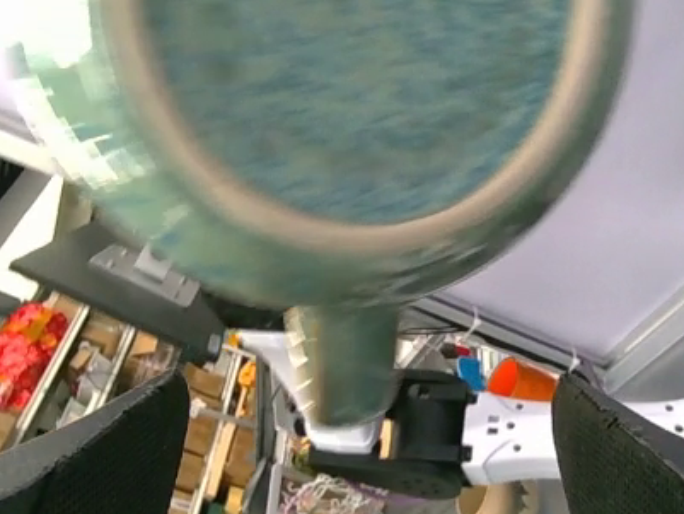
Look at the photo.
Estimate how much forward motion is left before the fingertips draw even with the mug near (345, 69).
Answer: 17 mm
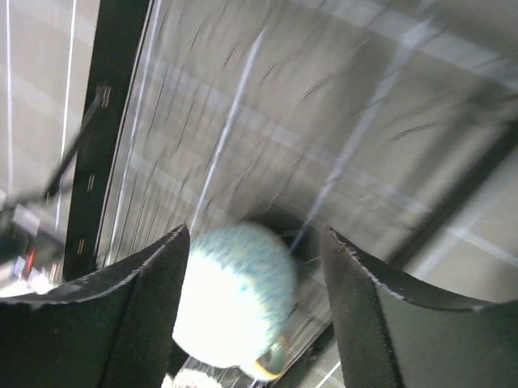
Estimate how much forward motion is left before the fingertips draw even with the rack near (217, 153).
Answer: 150 mm
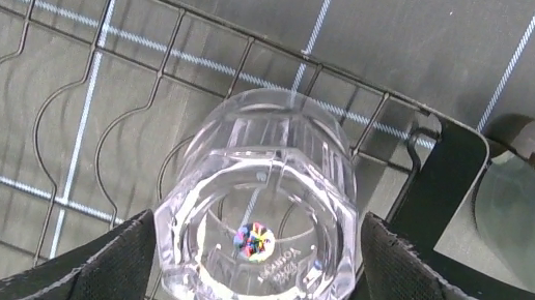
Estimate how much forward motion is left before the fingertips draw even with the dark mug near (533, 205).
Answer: 19 mm
